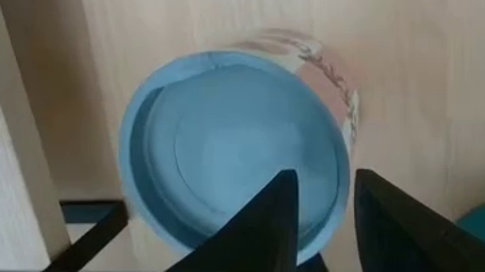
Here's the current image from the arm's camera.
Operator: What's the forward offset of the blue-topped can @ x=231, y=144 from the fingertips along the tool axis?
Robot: around 11 mm
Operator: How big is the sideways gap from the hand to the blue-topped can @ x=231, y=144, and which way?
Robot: left: 24 mm
